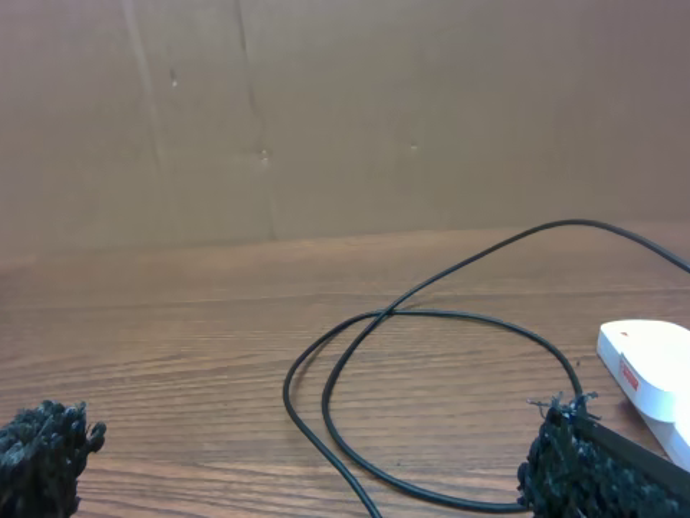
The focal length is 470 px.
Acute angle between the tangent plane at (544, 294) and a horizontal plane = 0°
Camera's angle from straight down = 64°
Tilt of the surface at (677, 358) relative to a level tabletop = 17°
